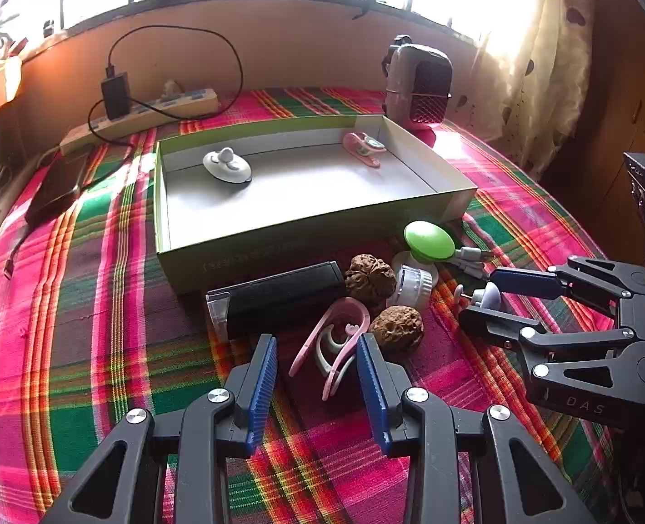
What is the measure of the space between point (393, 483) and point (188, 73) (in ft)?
1.914

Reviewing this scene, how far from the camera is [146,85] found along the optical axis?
34.8 cm

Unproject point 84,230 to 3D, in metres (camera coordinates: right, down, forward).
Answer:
(-0.197, -0.028, 0.170)

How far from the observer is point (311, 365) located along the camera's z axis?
0.430 ft

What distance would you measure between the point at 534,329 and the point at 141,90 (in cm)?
59.6

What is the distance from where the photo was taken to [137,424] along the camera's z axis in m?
0.056

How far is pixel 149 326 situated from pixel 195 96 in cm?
36.7

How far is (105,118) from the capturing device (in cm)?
28.9

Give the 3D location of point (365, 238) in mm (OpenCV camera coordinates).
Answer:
(29, -16, 188)

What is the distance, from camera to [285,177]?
23.4 cm

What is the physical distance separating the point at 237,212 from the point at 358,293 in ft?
0.372

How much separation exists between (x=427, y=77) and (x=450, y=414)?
394 mm

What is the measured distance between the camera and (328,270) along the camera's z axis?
13.7cm

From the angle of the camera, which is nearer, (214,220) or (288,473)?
(288,473)

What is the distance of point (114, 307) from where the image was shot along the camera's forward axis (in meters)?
0.134

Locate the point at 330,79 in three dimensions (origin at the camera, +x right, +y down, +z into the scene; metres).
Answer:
(0.018, -0.380, 0.493)

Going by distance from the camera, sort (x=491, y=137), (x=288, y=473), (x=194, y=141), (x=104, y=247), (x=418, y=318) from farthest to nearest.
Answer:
(x=491, y=137) → (x=194, y=141) → (x=104, y=247) → (x=418, y=318) → (x=288, y=473)

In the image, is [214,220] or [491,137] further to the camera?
[491,137]

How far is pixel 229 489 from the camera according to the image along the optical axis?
0.280ft

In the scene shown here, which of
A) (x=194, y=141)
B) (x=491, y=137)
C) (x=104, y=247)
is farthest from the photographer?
(x=491, y=137)

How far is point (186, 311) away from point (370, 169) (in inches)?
8.23

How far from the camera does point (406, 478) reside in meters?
0.096

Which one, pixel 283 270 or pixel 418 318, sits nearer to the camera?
pixel 418 318
